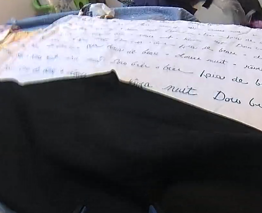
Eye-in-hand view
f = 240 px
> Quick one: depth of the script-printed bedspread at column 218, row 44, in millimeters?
540
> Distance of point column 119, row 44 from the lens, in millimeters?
589
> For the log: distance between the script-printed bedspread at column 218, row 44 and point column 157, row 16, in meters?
0.609
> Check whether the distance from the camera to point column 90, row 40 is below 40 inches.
yes
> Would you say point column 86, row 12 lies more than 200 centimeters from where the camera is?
no
